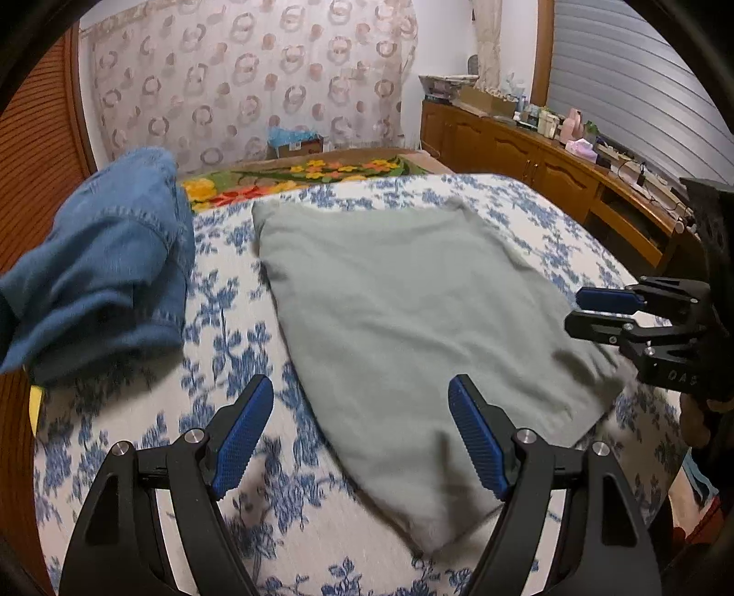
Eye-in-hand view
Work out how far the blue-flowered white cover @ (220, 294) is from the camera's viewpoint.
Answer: 0.20 metres
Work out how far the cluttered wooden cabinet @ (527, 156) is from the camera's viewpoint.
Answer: 1.14 metres
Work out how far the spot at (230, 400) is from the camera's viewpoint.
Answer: 0.15 metres
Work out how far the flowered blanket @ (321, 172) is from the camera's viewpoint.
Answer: 1.06 metres
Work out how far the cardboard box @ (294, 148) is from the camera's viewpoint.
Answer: 1.52 metres
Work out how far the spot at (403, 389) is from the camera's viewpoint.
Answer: 0.15 metres
